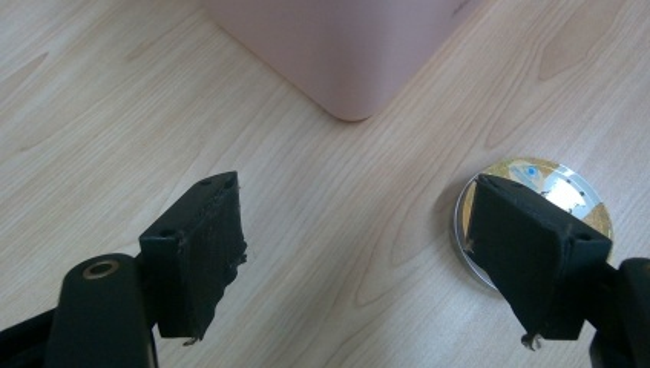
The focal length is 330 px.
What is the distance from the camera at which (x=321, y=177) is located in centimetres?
19.8

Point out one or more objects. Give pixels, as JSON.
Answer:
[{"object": "tin", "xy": [563, 198]}]

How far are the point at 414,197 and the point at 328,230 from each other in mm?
53

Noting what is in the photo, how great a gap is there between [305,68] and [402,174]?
8.1 centimetres

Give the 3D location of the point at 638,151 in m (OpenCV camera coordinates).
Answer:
(0.178, -0.019, 0.188)

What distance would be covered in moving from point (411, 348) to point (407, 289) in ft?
0.095

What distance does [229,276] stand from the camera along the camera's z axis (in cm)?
8.8

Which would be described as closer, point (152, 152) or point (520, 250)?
point (520, 250)

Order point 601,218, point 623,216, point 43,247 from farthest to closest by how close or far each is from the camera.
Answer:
1. point 43,247
2. point 623,216
3. point 601,218

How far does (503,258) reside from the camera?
3.36 inches

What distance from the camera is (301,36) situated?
0.156 metres

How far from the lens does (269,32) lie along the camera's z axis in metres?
0.180

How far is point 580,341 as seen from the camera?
163 mm

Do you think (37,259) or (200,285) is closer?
(200,285)

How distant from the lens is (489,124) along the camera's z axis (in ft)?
0.653

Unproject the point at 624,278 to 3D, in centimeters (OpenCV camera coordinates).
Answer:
(5.5, 1.7, 6.1)

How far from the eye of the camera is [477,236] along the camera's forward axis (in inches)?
3.79
